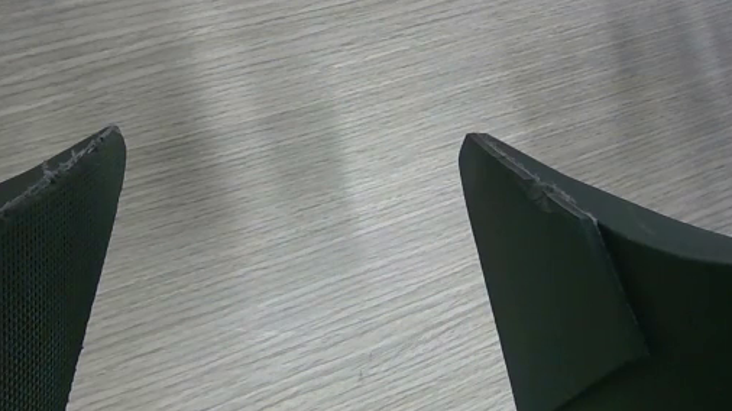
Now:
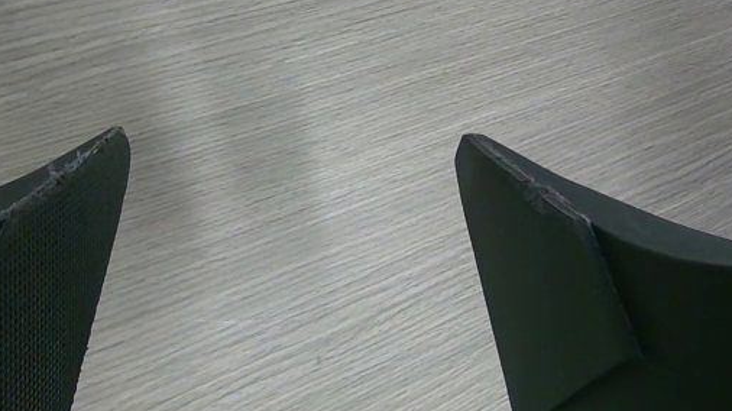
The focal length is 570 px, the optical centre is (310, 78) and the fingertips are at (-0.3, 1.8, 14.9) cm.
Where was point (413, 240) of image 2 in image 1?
[461, 256]
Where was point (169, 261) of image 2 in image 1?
[211, 268]
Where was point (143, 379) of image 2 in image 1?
[182, 387]
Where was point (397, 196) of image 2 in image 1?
[446, 209]
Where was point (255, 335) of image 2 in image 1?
[296, 347]
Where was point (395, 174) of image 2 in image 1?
[445, 186]
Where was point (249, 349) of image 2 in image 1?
[290, 362]
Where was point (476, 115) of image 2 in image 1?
[533, 126]
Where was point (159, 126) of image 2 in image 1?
[204, 130]
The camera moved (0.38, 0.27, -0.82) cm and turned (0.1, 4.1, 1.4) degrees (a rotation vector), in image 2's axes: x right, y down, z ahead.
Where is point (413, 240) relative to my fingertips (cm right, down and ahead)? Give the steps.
Match in image 1: (461, 256)
Lens distortion: small
With the camera's turn undone = (461, 256) rotated by (-0.1, -4.1, -1.4) degrees = (422, 251)
Parallax in y = 251 - 240 = 11 px
Pixels from centre = 251 - 78 = 173 px
Depth = (focal length · move down - pixels from centre · move ahead) / parallax = (570 · 0.27 - 173 · (-0.82)) / 11 = (153.9 - (-141.86)) / 11 = 295.76 / 11 = 26.9 cm
Right of the camera = (x - centre x) · depth / focal length = (413 - 310) · 26.9 / 570 = 4.9 cm
Down from the camera = (y - centre y) · depth / focal length = (240 - 78) · 26.9 / 570 = 7.6 cm
From the fingertips = (right, down, depth) - fingertips = (4.9, 7.6, 26.9) - (-0.3, 1.8, 14.9) = (5.2, 5.8, 12.0) cm
Would closing now pinch that exact spot? no
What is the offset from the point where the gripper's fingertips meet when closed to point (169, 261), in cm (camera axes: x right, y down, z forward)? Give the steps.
Match in image 1: (211, 268)
Lens distortion: small
With the camera's turn undone = (211, 268) rotated by (-0.1, -4.1, -1.4) degrees = (173, 275)
Parallax in y = 275 - 261 = 14 px
Pixels from centre = 275 - 78 = 197 px
Depth = (focal length · move down - pixels from centre · move ahead) / parallax = (570 · 0.27 - 197 · (-0.82)) / 14 = (153.9 - (-161.54)) / 14 = 315.44 / 14 = 22.5 cm
Right of the camera = (x - centre x) · depth / focal length = (169 - 310) · 22.5 / 570 = -5.6 cm
Down from the camera = (y - centre y) · depth / focal length = (261 - 78) · 22.5 / 570 = 7.2 cm
From the fingertips = (right, down, depth) - fingertips = (-5.6, 7.2, 22.5) - (-0.3, 1.8, 14.9) = (-5.3, 5.4, 7.6) cm
Would closing now pinch that exact spot? no
